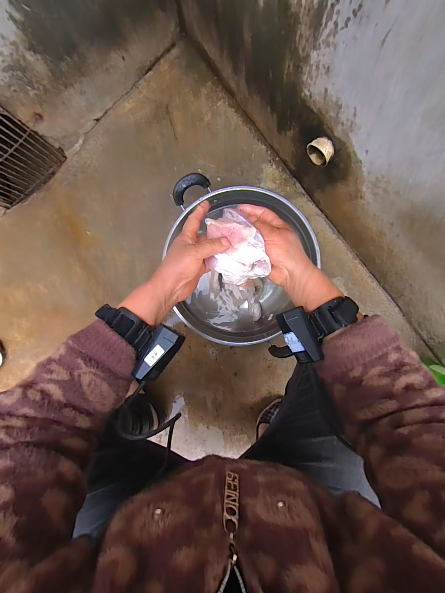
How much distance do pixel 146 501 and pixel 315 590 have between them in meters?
0.133

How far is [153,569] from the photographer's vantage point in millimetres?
161

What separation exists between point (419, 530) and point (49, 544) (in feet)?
0.837

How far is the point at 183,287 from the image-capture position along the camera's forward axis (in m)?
0.334

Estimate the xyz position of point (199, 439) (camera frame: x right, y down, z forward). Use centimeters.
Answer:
(-6.2, 38.7, 67.7)

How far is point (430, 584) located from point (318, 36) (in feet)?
1.737

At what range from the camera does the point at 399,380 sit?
0.262 meters

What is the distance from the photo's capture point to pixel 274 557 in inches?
6.68

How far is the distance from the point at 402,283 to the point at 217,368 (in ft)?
1.541

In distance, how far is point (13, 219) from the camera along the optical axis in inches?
28.03

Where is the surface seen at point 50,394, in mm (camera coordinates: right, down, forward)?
(-170, 97, 247)

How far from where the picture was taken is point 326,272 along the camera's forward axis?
632 mm

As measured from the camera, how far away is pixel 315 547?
6.49 inches

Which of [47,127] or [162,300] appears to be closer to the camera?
[162,300]

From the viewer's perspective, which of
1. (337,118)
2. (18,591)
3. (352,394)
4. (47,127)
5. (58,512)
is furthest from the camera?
(47,127)

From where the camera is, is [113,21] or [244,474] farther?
[113,21]

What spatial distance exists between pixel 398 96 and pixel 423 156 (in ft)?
0.255

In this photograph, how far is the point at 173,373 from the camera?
686 millimetres

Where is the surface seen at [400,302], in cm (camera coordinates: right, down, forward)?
(42.1, 1.3, 59.4)

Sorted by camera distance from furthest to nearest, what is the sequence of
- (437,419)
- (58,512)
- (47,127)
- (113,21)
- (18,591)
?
1. (47,127)
2. (113,21)
3. (437,419)
4. (58,512)
5. (18,591)

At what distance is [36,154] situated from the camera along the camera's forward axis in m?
0.646

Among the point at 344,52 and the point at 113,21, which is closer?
the point at 344,52

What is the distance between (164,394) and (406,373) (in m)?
0.575
